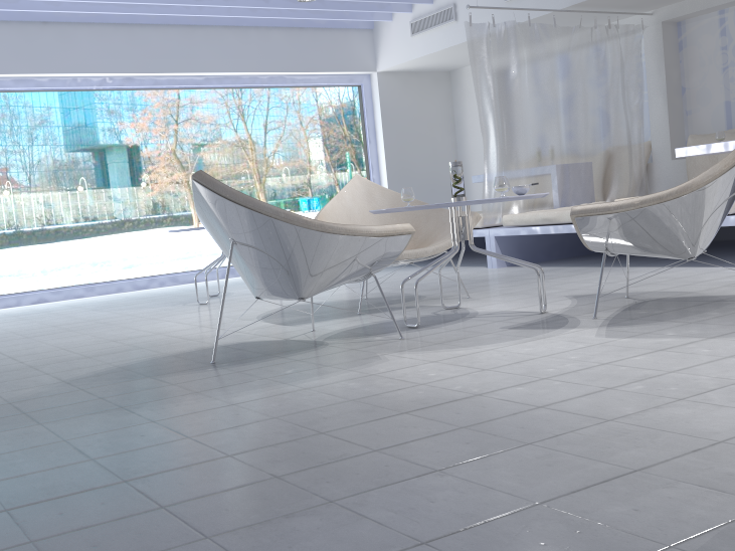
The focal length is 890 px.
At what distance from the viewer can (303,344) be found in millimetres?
3772

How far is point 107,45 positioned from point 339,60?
8.07ft

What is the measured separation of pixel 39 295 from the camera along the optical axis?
25.8 ft

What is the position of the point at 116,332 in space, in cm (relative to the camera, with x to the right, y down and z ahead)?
(-140, 32, 494)

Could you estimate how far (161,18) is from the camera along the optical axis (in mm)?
8268

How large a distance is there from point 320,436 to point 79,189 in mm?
8170

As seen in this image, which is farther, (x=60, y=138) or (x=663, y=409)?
(x=60, y=138)

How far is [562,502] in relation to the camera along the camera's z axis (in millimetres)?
1562

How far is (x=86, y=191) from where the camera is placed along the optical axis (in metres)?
9.69

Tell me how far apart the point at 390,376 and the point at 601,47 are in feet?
17.7

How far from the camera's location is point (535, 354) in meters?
3.02

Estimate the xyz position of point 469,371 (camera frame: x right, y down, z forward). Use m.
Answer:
(0.32, 0.30, 2.83)

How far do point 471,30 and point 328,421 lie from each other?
5001 millimetres

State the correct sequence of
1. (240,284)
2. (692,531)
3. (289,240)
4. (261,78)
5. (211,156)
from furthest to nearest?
1. (211,156)
2. (261,78)
3. (240,284)
4. (289,240)
5. (692,531)

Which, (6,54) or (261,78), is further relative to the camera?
(261,78)

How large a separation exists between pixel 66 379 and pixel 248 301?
2.68m

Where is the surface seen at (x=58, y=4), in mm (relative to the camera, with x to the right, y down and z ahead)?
(-2595, -2277, 7425)

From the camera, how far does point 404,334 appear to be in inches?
149

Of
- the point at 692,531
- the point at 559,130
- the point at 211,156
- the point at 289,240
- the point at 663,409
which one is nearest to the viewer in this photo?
the point at 692,531

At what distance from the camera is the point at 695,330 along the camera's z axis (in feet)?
10.5

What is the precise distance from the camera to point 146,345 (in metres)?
4.24

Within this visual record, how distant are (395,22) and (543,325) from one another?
20.4ft

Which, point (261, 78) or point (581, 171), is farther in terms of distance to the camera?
point (261, 78)
